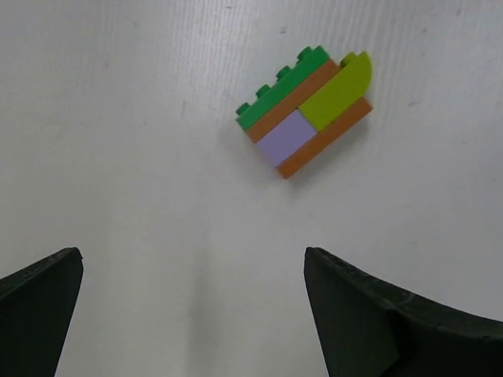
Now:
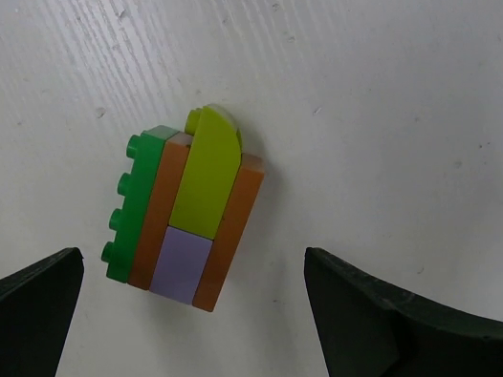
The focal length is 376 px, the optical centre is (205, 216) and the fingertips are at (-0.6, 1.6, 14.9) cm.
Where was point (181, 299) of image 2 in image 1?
[271, 160]
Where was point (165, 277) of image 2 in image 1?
[271, 141]
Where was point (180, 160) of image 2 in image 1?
[329, 74]
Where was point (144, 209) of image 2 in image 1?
[287, 93]
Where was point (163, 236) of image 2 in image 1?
[288, 114]
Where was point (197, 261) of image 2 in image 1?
[298, 141]
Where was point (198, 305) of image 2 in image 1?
[280, 170]
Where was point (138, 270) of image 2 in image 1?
[256, 128]
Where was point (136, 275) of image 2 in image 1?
[253, 130]
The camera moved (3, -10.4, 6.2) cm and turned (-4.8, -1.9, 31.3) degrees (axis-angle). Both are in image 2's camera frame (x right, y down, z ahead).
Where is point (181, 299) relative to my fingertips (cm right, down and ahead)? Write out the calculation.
Match in image 1: (271, 160)
Lens distortion: small
Without the rotation = (271, 160) rotated by (4.8, 1.9, -31.3) degrees = (236, 98)
Disparity in y = 98 - 299 = -201 px
Pixels from centre = 98 - 216 = -118 px
Depth = (focal length * move down - pixels from centre * move ahead) / disparity = (376 * (-10.4) - (-118) * 6.2) / (-201) = (-3910.4 - (-731.6)) / (-201) = -3178.8 / (-201) = 15.8 cm
Right of the camera = (x - centre x) * depth / focal length = (181 - 205) * 15.8 / 376 = -1.0 cm
Down from the camera = (y - centre y) * depth / focal length = (299 - 216) * 15.8 / 376 = 3.5 cm
From the fingertips = (right, down, depth) - fingertips = (-1.0, 3.5, 15.8) - (-0.6, 1.6, 14.9) = (-0.4, 1.9, 0.9) cm
Between the fingers? no
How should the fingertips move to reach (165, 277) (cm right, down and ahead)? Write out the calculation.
Match in image 1: (271, 141)
Lens distortion: small
Without the rotation = (271, 141) rotated by (4.8, 1.9, -31.3) degrees = (226, 81)
Disparity in y = 81 - 277 = -196 px
Pixels from centre = 81 - 216 = -135 px
Depth = (focal length * move down - pixels from centre * move ahead) / disparity = (376 * (-10.4) - (-135) * 6.2) / (-196) = (-3910.4 - (-837)) / (-196) = -3073.4 / (-196) = 15.7 cm
Right of the camera = (x - centre x) * depth / focal length = (165 - 205) * 15.7 / 376 = -1.7 cm
Down from the camera = (y - centre y) * depth / focal length = (277 - 216) * 15.7 / 376 = 2.5 cm
From the fingertips = (right, down, depth) - fingertips = (-1.7, 2.5, 15.7) - (-0.6, 1.6, 14.9) = (-1.1, 0.9, 0.8) cm
Between the fingers? maybe
